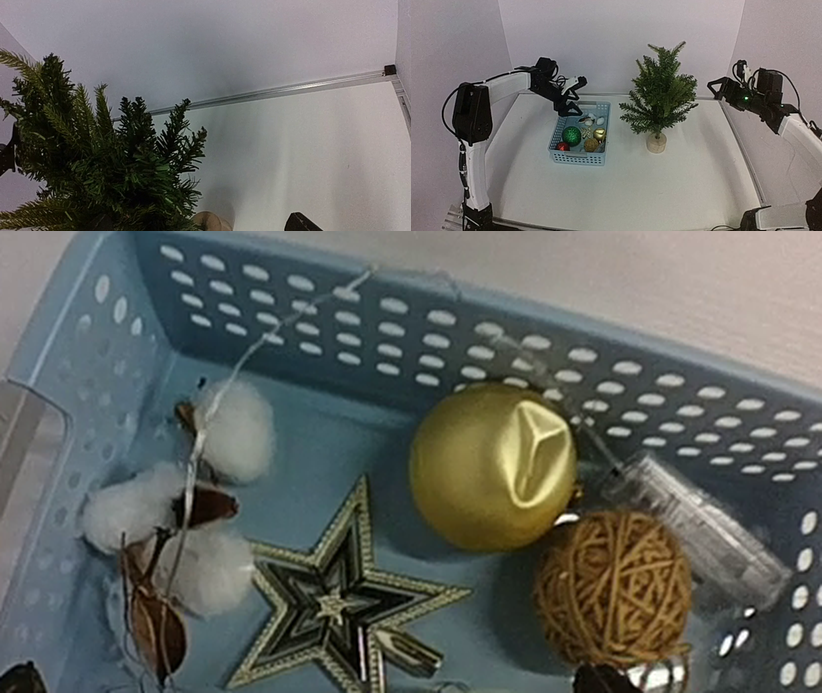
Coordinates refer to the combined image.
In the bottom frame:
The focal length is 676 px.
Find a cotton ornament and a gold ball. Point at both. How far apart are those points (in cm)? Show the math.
Cotton ornament: pixel (177, 523), depth ≈ 23.0 cm
Gold ball: pixel (492, 467), depth ≈ 20.0 cm
Difference across the image ≈ 10.5 cm
Depth difference = 23.0 - 20.0 = 3.0 cm
Total distance = √(difference across the image² + depth difference²) = √(10.5² + 3.0²) = 10.9 cm
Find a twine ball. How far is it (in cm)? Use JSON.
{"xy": [613, 589], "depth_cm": 18.5}
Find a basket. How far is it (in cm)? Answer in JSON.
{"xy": [296, 285], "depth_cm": 20.9}
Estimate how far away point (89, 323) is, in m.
0.212
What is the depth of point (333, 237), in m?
0.298
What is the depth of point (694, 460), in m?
0.227
